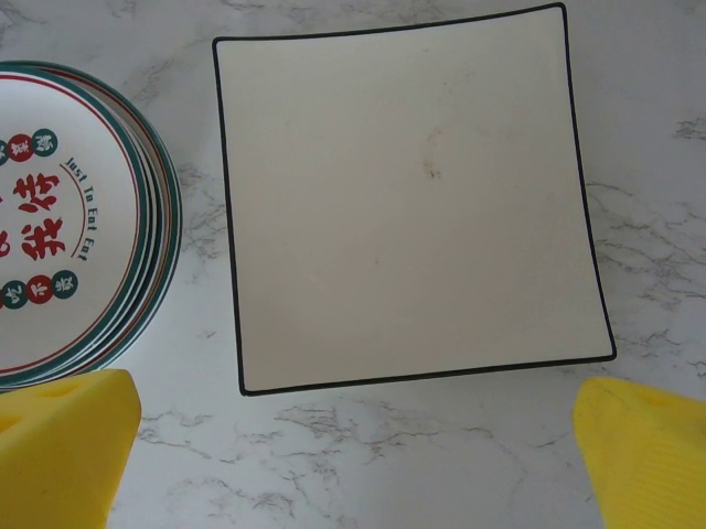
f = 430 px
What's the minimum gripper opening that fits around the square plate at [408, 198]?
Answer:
8.6 in
